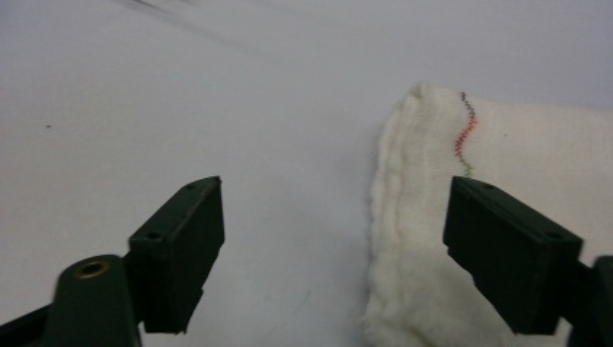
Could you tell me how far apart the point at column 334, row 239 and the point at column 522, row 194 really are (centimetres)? 9.5 cm
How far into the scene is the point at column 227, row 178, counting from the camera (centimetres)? 17.3 cm
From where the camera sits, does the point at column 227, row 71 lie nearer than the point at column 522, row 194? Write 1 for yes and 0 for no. 0
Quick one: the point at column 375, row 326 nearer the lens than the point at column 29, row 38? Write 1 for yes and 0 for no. 1
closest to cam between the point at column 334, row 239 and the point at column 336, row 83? the point at column 334, row 239
